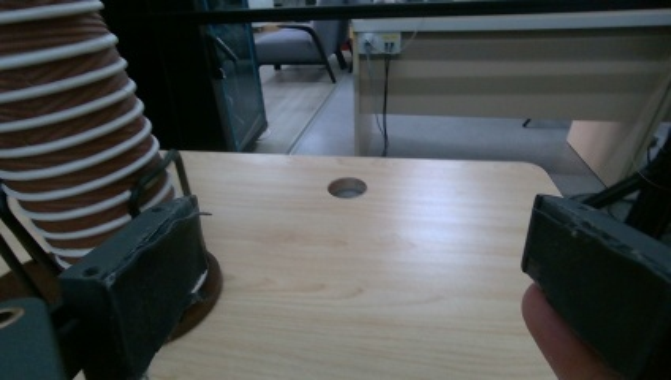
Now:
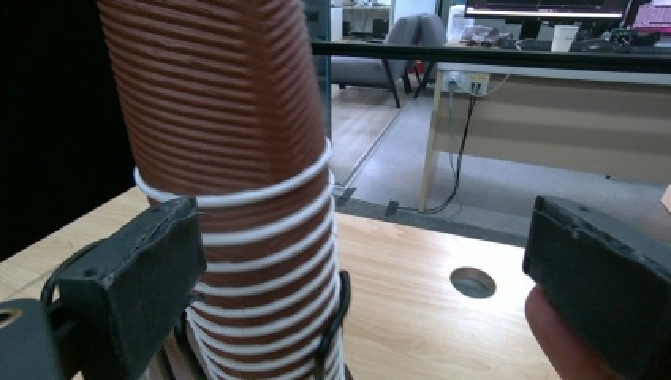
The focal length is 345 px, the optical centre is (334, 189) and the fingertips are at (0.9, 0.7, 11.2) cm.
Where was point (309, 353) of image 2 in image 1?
[121, 203]
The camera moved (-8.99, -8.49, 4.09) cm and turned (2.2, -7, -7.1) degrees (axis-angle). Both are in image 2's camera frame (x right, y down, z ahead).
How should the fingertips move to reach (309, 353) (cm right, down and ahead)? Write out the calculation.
Same point in image 1: (121, 203)
Lens distortion: small
With the camera's turn undone = (121, 203) rotated by (-2.2, 7, 7.1) degrees = (174, 193)
Disparity in y = 193 - 353 = -160 px
Pixels from centre = 193 - 189 = 4 px
Depth = (focal length · move down - pixels from centre · move ahead) / disparity = (345 · (-8.49) - 4 · 4.09) / (-160) = (-2929.05 - 16.36) / (-160) = -2945.41 / (-160) = 18.4 cm
Right of the camera = (x - centre x) · depth / focal length = (309 - 334) · 18.4 / 345 = -1.3 cm
Down from the camera = (y - centre y) · depth / focal length = (353 - 189) · 18.4 / 345 = 8.7 cm
From the fingertips = (right, down, depth) - fingertips = (-1.3, 8.7, 18.4) - (0.9, 0.7, 11.2) = (-2.2, 8.0, 7.2) cm
If I closed now, would that point be between the fingertips? no
